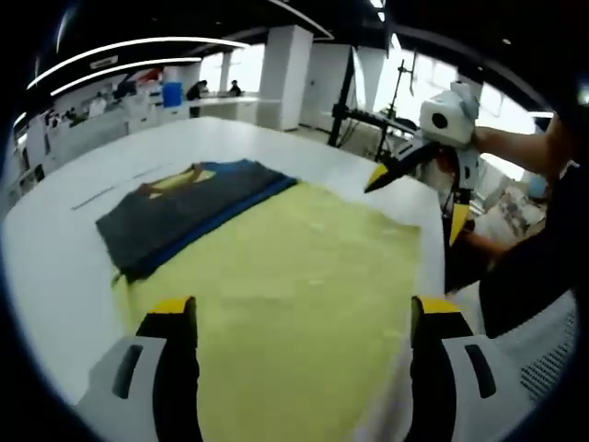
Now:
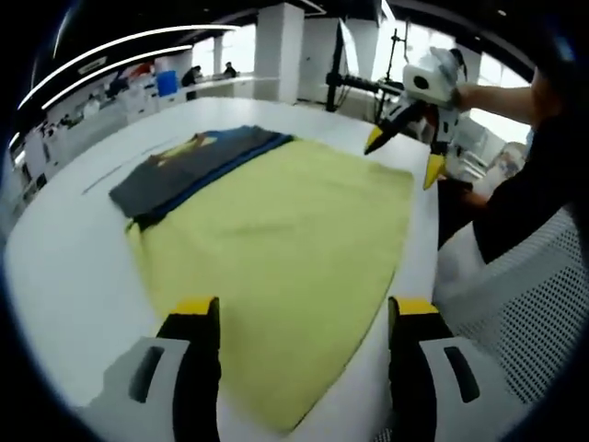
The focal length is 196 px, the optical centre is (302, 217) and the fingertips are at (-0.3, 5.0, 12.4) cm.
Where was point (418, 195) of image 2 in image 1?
[429, 256]
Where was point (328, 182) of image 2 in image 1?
[335, 242]
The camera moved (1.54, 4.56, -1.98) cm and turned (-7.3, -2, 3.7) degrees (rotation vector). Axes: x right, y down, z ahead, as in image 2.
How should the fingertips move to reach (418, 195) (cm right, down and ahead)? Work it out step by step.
Match in image 1: (429, 256)
Lens distortion: too large to triangulate
Estimated depth ≈ 26.6 cm
Right of the camera ≈ 18.0 cm
Down from the camera ≈ -3.4 cm
Offset = (right, down, depth) − fingertips = (18.0, -3.4, 26.6) − (-0.3, 5.0, 12.4) = (18.3, -8.4, 14.2) cm
Between the fingers? no
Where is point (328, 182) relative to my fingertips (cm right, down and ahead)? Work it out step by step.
Match in image 1: (335, 242)
Lens distortion: small
Corrected for the turn = (335, 242) rotated by (7.3, 2, -3.7) degrees = (343, 215)
Shift in y = 215 − 182 = 33 px
Pixels from centre = 215 − 217 = -2 px
Depth = (focal length × move down − pixels from centre × move ahead) / shift = (196 × 4.56 − (-2) × (-1.98)) / 33 = (893.76 − 3.96) / 33 = 889.8 / 33 = 27.0 cm
Right of the camera = (x − centre x) × depth / focal length = (328 − 302) × 27.0 / 196 = 3.6 cm
Down from the camera = (y − centre y) × depth / focal length = (182 − 217) × 27.0 / 196 = -4.8 cm
Offset = (right, down, depth) − fingertips = (3.6, -4.8, 27.0) − (-0.3, 5.0, 12.4) = (3.9, -9.8, 14.6) cm
Between the fingers? no
